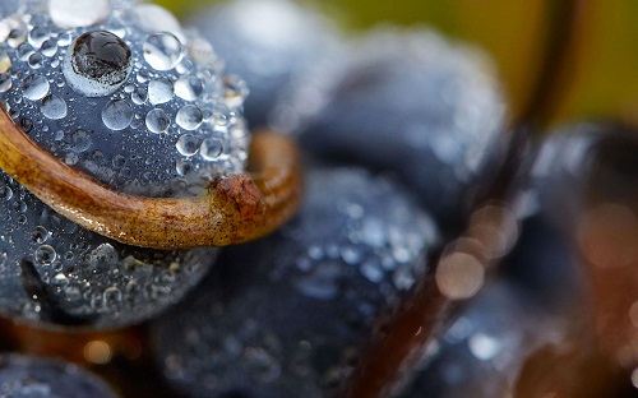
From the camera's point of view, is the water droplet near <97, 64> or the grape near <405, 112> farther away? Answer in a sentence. Of the two, the grape near <405, 112> and the water droplet near <97, 64>, the farther is the grape.
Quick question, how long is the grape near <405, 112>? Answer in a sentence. In real life, the grape near <405, 112> is about 1.4 cm long.
